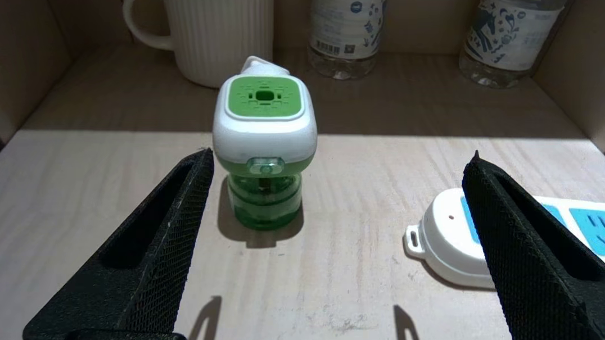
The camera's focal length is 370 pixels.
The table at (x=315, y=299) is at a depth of 19.1 cm.
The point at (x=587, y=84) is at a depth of 30.9 cm.
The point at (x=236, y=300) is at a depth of 18.9 cm.
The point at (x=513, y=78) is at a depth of 34.9 cm.
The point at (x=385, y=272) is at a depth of 20.5 cm.
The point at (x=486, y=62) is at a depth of 34.6 cm.
